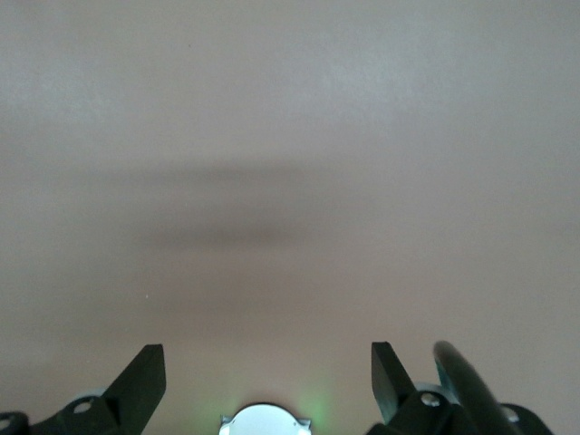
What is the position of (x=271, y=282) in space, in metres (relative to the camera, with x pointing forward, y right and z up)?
(0.638, -0.038, -0.115)

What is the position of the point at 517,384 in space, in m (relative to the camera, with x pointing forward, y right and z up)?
(0.672, 0.436, -0.321)

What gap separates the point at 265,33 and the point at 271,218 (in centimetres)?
29.2

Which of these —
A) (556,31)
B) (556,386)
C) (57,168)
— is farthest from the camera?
(556,386)

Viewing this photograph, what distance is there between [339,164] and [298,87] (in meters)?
0.137

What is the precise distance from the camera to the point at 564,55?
51.6 centimetres

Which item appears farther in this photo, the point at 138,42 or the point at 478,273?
the point at 478,273

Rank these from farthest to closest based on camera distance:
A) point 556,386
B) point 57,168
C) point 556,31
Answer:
point 556,386 → point 57,168 → point 556,31

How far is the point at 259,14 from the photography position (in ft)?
1.711

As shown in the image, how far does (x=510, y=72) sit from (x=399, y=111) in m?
0.172

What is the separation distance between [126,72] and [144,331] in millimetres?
468

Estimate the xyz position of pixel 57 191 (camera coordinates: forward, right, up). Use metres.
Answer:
(0.609, -0.412, 0.048)

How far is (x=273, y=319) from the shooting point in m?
0.658

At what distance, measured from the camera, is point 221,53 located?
53.9 cm

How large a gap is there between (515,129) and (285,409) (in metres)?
0.666

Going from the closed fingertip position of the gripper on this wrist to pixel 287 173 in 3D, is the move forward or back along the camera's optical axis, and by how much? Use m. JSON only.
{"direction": "forward", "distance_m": 0.420}

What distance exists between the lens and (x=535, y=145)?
1.811ft

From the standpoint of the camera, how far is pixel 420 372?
2.214 ft

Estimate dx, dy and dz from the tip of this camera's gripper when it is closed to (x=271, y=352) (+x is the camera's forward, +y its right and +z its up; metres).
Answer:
(0.515, -0.030, -0.200)

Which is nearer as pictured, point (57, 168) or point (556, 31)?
point (556, 31)

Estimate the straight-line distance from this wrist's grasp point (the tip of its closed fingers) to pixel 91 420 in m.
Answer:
0.081

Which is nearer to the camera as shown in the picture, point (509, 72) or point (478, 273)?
point (509, 72)

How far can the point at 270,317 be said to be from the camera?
0.657 m

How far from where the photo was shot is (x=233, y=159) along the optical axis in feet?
1.911

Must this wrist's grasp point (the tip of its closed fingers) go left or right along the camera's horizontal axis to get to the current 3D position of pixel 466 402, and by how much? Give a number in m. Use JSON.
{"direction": "right", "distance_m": 0.065}

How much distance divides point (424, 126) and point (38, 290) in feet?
2.483

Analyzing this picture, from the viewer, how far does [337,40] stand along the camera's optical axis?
52.6 cm
